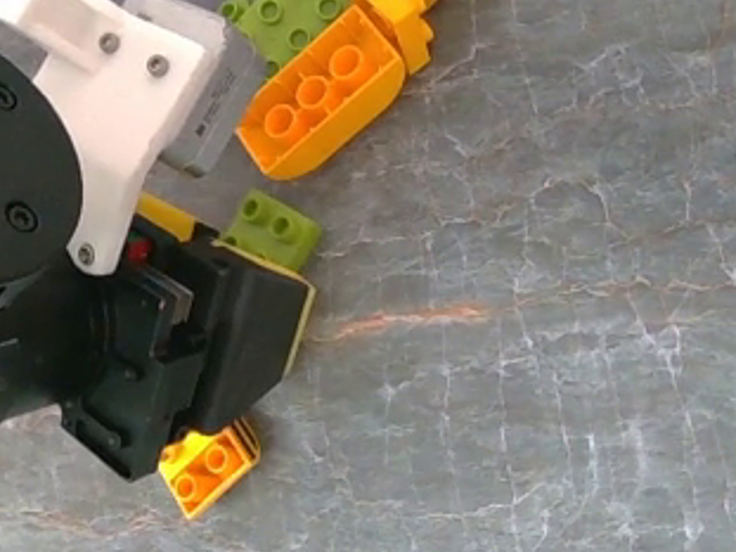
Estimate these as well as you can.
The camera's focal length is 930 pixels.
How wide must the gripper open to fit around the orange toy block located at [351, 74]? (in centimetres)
3.6cm
